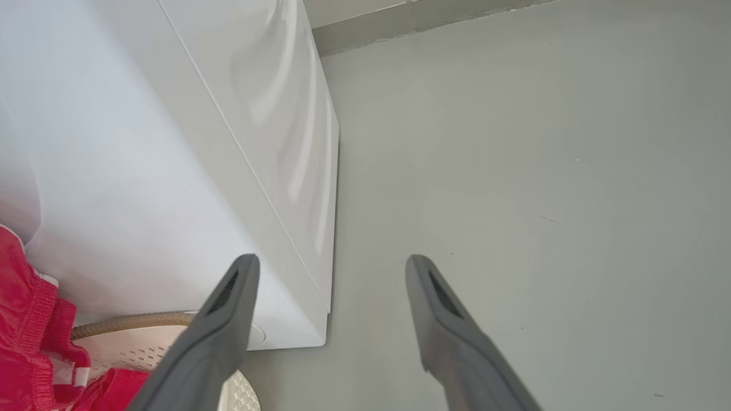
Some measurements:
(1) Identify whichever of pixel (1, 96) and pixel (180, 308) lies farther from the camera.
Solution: pixel (180, 308)
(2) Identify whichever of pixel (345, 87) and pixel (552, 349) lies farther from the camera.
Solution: pixel (345, 87)
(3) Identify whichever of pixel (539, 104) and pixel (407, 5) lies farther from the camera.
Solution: pixel (407, 5)
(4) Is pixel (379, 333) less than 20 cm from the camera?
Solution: No.
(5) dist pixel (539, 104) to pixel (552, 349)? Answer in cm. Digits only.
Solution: 39.6
